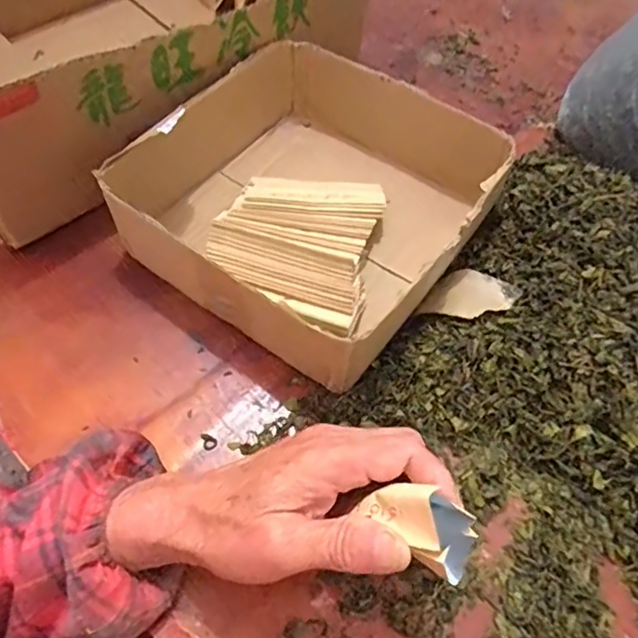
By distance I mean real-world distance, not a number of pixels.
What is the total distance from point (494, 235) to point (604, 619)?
265 mm

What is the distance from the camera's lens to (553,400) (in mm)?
367

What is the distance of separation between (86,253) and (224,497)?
10.03 inches

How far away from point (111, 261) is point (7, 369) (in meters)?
0.107

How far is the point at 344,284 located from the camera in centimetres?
39.2

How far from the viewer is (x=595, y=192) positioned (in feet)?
1.352

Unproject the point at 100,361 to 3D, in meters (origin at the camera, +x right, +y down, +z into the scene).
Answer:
(-0.156, 0.030, 0.400)

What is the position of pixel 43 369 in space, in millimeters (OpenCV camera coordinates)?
(-195, 36, 396)

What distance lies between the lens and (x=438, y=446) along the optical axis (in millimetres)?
379

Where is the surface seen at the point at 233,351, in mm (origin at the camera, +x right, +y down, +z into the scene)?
(-62, 23, 409)

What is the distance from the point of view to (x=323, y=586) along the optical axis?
0.332 m

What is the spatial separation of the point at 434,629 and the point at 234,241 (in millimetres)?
283

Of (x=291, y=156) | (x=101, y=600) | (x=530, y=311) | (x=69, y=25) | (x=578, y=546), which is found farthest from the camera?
(x=69, y=25)

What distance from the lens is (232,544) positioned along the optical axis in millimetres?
266

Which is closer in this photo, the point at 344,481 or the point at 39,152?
the point at 344,481

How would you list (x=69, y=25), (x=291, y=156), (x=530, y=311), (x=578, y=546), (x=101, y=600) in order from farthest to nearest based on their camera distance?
(x=69, y=25)
(x=291, y=156)
(x=530, y=311)
(x=578, y=546)
(x=101, y=600)

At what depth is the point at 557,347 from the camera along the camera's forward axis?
1.211 ft

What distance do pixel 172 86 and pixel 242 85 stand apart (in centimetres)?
5.5

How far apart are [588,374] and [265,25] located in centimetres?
35.5

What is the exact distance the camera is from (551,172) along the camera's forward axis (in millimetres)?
461

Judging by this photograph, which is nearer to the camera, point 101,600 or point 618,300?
point 101,600

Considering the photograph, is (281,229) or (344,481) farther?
(281,229)

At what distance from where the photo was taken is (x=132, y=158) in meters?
0.395
